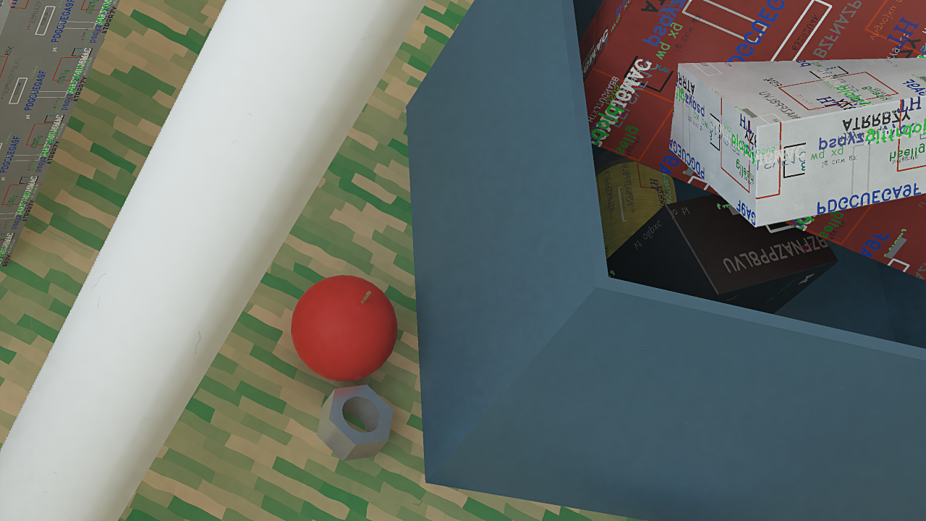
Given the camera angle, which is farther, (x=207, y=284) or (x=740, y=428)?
(x=740, y=428)

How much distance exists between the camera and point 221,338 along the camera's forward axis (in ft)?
2.188

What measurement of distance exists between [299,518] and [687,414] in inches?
9.16

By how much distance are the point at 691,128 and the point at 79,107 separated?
15.24 inches

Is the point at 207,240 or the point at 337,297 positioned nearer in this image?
the point at 207,240

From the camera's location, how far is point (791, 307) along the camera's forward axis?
1.314 metres

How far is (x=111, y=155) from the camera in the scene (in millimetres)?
1129

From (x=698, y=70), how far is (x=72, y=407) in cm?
49.3

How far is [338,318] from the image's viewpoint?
106.1 cm

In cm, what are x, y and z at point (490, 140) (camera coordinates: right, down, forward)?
(1.7, -7.4, 110.7)

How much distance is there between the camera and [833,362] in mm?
1005

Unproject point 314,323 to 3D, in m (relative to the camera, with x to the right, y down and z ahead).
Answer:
(-0.088, 0.037, 1.064)

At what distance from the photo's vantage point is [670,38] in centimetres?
104.8

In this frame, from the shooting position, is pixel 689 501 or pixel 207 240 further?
pixel 689 501

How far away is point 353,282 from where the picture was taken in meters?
1.079

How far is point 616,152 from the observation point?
110.5 centimetres

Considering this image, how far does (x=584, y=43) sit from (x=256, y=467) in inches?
12.88

